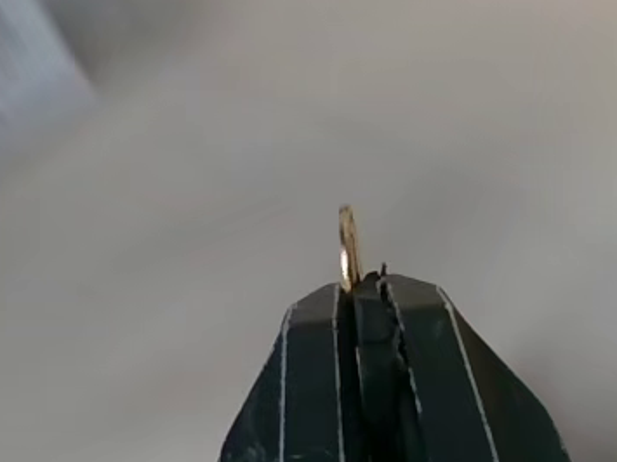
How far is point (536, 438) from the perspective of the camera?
2.43 inches

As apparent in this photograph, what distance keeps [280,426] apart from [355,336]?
0.017 meters

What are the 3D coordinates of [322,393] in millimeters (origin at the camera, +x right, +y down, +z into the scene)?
(1, 16, 67)

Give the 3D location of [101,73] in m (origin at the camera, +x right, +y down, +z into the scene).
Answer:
(-0.077, -0.058, 0.254)

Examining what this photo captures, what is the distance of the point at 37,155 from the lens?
22.9cm

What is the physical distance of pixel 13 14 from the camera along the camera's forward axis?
0.234 metres

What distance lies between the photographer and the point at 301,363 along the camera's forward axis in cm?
7.1

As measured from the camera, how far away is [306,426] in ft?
0.210

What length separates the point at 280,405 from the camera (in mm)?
67

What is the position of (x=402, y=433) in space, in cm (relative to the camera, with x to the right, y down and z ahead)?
(0.9, 2.0, 6.6)

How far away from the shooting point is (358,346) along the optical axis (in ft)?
0.243

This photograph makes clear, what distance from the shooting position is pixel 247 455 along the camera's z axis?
0.063m

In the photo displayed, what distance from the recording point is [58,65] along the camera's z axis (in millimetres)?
254
